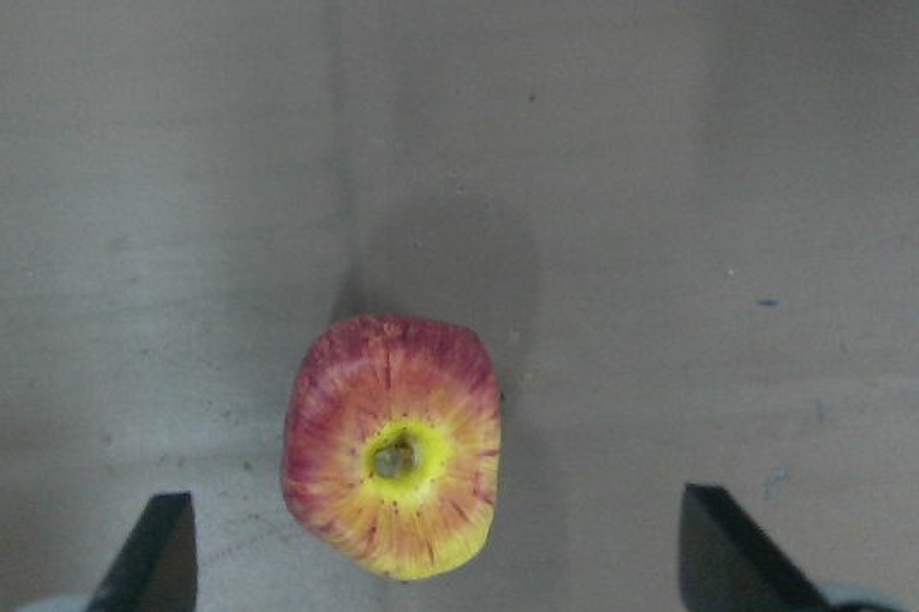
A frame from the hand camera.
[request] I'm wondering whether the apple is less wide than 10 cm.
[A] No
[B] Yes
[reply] B
